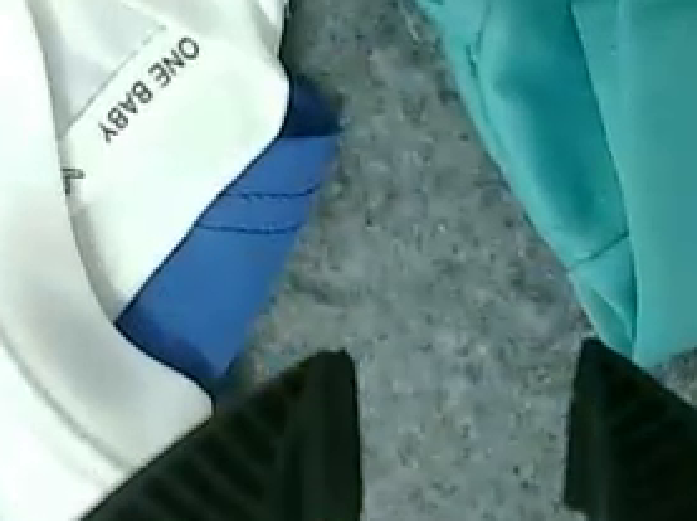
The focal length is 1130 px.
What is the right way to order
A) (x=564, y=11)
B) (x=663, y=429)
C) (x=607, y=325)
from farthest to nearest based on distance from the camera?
(x=607, y=325) → (x=564, y=11) → (x=663, y=429)

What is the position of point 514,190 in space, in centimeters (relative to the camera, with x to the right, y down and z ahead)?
(2.8, -1.2, 19.2)

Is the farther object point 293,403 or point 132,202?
point 132,202

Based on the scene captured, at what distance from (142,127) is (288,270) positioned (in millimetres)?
39

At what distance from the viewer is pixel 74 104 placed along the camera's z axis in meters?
0.191

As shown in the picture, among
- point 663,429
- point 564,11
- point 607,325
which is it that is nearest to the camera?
point 663,429

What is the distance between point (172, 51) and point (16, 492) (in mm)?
77

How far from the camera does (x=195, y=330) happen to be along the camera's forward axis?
0.202 metres

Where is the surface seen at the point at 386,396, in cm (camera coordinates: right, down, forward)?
(0.7, 2.6, 22.1)

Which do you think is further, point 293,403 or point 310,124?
point 310,124

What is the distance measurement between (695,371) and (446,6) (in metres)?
0.091

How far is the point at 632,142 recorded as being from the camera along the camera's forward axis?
17.5 centimetres

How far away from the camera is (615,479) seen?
0.107 m

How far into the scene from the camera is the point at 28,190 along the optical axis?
19.1 centimetres

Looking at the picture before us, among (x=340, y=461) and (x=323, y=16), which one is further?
(x=323, y=16)

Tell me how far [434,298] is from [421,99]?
38mm

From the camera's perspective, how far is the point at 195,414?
0.656ft

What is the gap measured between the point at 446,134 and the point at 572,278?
0.034m

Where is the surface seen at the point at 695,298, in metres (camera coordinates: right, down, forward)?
(0.058, 0.006, 0.187)

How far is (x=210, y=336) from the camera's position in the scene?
0.202m

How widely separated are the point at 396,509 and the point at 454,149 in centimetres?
7.6

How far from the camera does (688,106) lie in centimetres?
17.2

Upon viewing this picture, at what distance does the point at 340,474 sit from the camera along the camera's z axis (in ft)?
0.408
